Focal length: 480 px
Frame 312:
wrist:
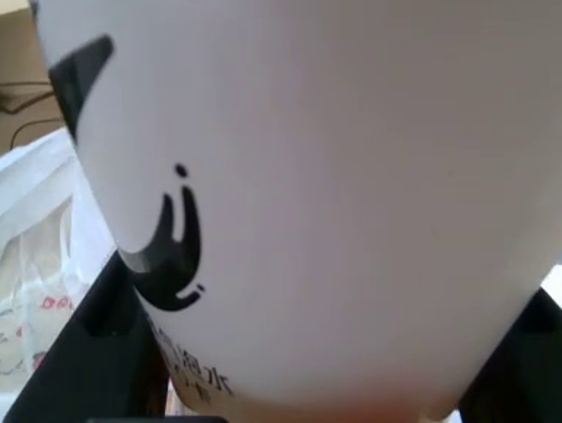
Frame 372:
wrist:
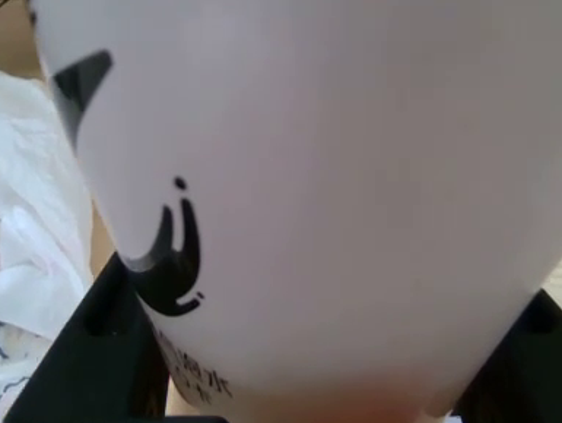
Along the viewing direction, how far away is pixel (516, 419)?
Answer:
Approximately 7.3cm.
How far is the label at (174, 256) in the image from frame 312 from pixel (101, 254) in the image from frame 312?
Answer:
Roughly 32.8cm in a straight line.
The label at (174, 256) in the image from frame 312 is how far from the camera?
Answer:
About 6.0cm.
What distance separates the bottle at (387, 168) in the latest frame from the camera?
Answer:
4.9cm, roughly.
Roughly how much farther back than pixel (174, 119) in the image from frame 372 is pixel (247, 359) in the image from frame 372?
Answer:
Pixel (247, 359) in the image from frame 372 is farther by 2.0cm.
